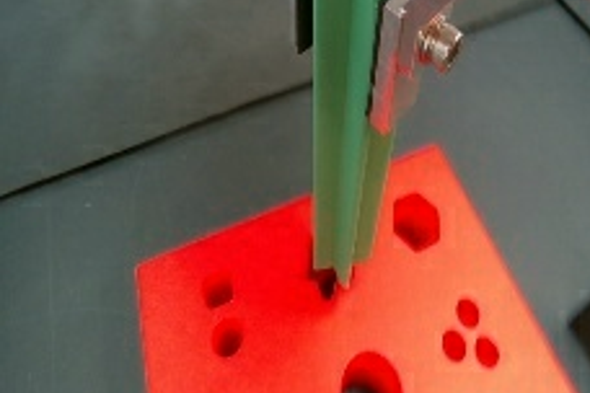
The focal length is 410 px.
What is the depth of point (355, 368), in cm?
25.1
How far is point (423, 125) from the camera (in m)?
0.399
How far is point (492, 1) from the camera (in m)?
0.481
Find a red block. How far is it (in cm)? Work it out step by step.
Pixel: (239, 339)
Endpoints: (141, 311), (529, 311)
Size in pixels = 529 - 141 = 388 px
True size: about 24.3 cm
Distance from the camera = focal length * true size / size in pixels = 410 * 24.3 / 388 = 25.7 cm
